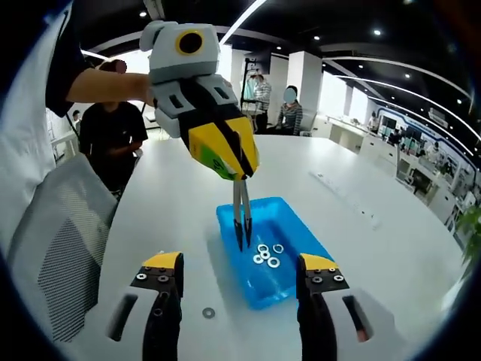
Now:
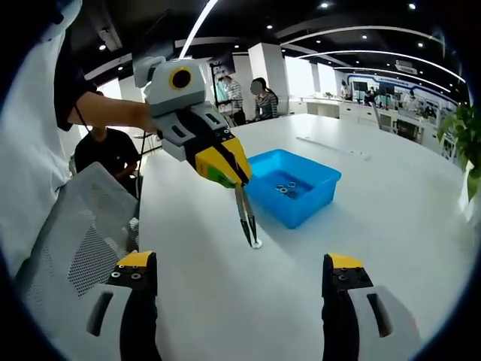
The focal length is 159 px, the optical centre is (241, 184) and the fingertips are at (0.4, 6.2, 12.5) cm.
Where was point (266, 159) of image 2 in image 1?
[262, 207]
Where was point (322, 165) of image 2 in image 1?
[315, 238]
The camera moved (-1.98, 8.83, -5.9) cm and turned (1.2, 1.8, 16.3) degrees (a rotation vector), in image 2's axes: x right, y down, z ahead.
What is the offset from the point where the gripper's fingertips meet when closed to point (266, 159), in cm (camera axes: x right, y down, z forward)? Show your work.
Same point in image 1: (262, 207)
Lens distortion: small
Corrected for the turn = (262, 207) rotated by (-1.2, -1.8, -16.3) degrees = (263, 204)
Disparity in y = 204 - 159 = 45 px
Pixels from centre = 204 - 184 = 20 px
Depth = (focal length * move down - pixels from centre * move ahead) / disparity = (159 * 8.83 - 20 * (-5.9)) / 45 = (1403.97 - (-118)) / 45 = 1521.97 / 45 = 33.8 cm
Right of the camera = (x - centre x) * depth / focal length = (266 - 241) * 33.8 / 159 = 5.3 cm
Down from the camera = (y - centre y) * depth / focal length = (159 - 184) * 33.8 / 159 = -5.3 cm
Offset = (right, down, depth) - fingertips = (5.3, -5.3, 33.8) - (0.4, 6.2, 12.5) = (4.9, -11.5, 21.3) cm
If I closed now, would that point be between the fingertips? no
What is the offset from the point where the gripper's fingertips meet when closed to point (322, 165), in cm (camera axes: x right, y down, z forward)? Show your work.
Same point in image 1: (315, 238)
Lens distortion: too large to triangulate
Depth ~ 25.2 cm
Right of the camera ~ 14.2 cm
Down from the camera ~ -3.2 cm
Offset = (right, down, depth) - fingertips = (14.2, -3.2, 25.2) - (0.4, 6.2, 12.5) = (13.8, -9.4, 12.7) cm
If I closed now, would that point be between the fingertips? no
